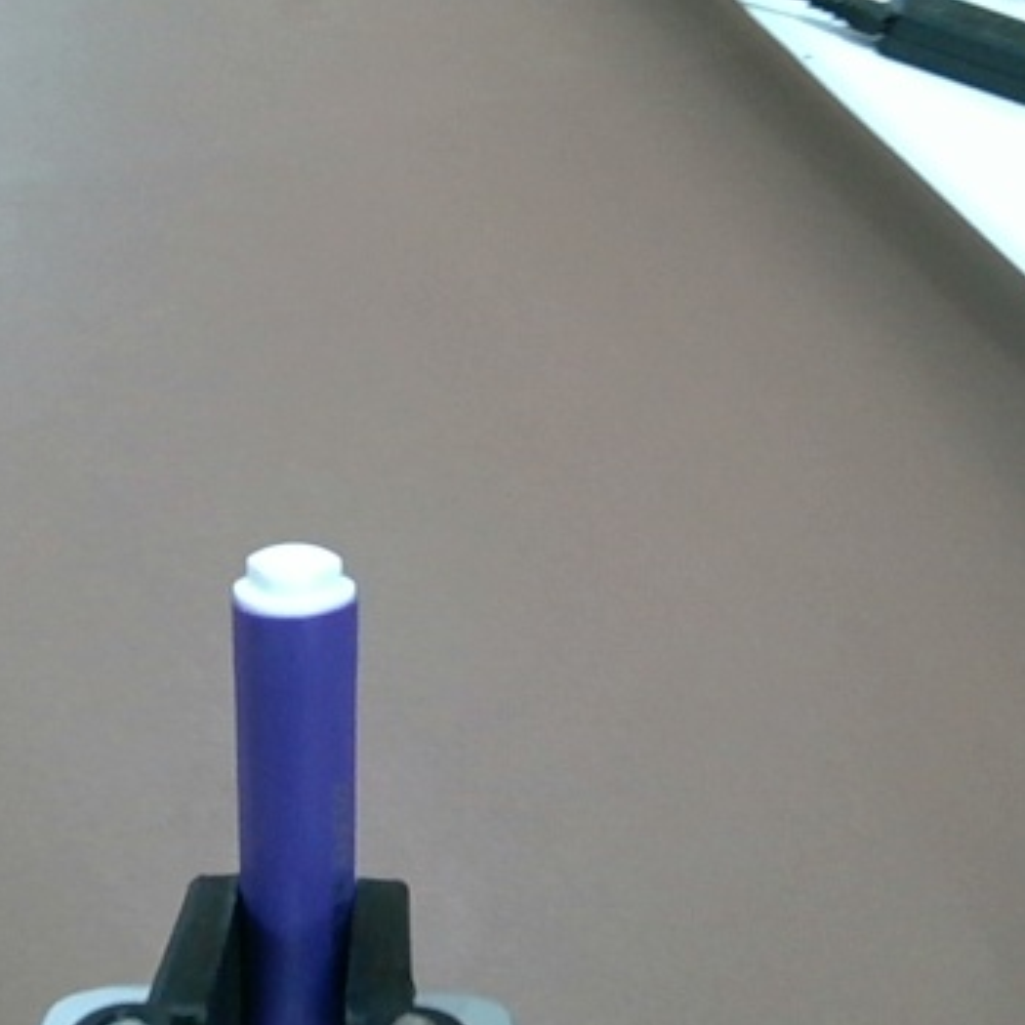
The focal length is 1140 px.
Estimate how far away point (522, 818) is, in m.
0.368
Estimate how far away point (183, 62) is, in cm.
56.2
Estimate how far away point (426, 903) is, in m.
0.347
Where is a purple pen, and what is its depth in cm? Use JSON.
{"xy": [294, 598], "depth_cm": 13.6}
